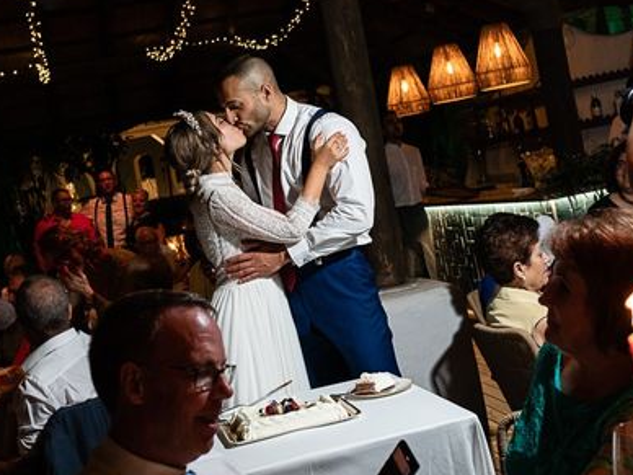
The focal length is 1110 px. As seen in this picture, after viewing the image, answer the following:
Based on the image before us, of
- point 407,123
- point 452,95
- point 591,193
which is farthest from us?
point 407,123

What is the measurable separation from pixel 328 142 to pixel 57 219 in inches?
240

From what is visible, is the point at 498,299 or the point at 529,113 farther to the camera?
the point at 529,113

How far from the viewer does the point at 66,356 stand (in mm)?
4093

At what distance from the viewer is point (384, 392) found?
132 inches

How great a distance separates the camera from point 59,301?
13.5 feet

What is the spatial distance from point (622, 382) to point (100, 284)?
619cm

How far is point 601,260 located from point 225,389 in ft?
2.41

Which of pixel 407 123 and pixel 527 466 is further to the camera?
pixel 407 123

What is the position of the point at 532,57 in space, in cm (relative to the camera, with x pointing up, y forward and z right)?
(215, 1313, 259)

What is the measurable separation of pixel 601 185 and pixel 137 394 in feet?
19.7

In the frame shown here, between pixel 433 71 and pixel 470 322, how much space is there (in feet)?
16.8

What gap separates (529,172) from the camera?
1118cm

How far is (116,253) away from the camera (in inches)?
318

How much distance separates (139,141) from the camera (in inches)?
871

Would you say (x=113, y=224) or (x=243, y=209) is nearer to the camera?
(x=243, y=209)

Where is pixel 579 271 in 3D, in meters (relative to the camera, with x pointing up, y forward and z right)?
(-0.06, 2.08, 0.50)

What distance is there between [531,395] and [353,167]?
2097 millimetres

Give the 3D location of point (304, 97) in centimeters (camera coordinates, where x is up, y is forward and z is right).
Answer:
(203, 1600, -18)

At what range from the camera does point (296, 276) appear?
14.3 feet

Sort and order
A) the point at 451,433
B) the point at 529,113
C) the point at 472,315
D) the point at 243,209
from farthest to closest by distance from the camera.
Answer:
the point at 529,113, the point at 472,315, the point at 243,209, the point at 451,433

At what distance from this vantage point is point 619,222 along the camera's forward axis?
6.80 feet

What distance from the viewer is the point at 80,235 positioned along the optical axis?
9.23 m
